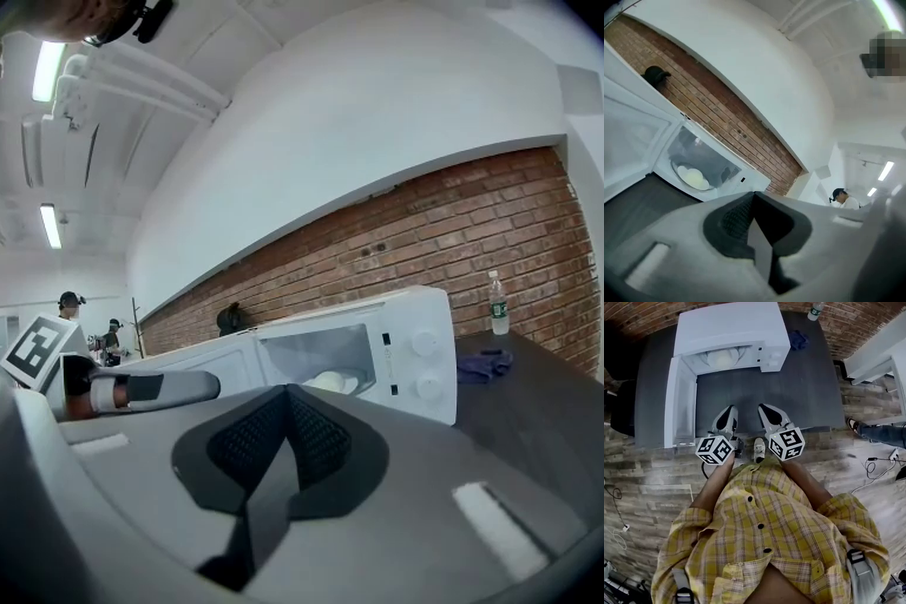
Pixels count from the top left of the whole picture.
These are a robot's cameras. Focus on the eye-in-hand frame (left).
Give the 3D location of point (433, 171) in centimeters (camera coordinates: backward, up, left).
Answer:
(-56.8, 55.4, -57.5)

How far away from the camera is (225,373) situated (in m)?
0.379

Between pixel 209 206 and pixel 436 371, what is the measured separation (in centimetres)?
148.4

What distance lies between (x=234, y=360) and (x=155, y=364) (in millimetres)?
183

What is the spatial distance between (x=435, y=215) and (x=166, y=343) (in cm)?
310.3

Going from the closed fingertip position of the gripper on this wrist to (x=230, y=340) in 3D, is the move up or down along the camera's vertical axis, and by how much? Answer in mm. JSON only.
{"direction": "down", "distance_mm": 41}

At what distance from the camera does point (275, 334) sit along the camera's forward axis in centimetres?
43.4

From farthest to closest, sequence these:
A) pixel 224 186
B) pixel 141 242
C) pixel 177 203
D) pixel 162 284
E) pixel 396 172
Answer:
pixel 141 242 > pixel 162 284 > pixel 177 203 > pixel 224 186 > pixel 396 172

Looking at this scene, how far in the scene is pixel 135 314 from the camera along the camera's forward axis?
2.154 metres

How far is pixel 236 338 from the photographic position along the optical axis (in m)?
0.413

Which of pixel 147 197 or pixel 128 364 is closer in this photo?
pixel 128 364

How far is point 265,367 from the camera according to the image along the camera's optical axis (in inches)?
18.26

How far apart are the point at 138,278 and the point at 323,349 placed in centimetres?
338.4

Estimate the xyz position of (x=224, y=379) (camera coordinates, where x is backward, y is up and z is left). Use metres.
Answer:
(-0.371, -0.183, 0.180)

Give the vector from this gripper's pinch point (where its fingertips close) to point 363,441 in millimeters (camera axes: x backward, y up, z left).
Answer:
(52, 0, -37)

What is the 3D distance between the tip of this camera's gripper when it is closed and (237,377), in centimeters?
35.4

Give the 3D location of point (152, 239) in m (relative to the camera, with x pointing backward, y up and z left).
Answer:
(-1.817, 0.832, 1.947)

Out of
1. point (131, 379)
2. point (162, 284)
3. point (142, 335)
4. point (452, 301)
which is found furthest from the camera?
point (142, 335)

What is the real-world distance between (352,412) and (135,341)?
440.5cm

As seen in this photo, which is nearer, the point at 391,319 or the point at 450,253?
the point at 391,319

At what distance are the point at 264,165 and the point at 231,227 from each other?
1.396 feet

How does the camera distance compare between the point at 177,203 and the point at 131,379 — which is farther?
the point at 177,203

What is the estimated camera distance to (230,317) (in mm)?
1078

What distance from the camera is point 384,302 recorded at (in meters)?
0.296

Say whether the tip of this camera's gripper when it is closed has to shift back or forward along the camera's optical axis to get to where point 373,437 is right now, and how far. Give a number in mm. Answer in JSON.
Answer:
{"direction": "back", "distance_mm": 50}

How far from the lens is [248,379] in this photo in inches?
16.53

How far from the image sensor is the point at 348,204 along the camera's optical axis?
751 millimetres
